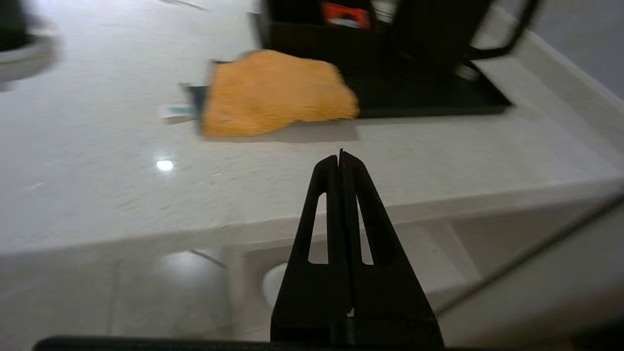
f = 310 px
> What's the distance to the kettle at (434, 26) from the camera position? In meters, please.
0.414 m.
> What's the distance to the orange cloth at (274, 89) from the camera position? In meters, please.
0.348 m.
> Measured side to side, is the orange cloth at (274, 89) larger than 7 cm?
Yes.
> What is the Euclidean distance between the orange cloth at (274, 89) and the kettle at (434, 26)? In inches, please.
9.5 in.
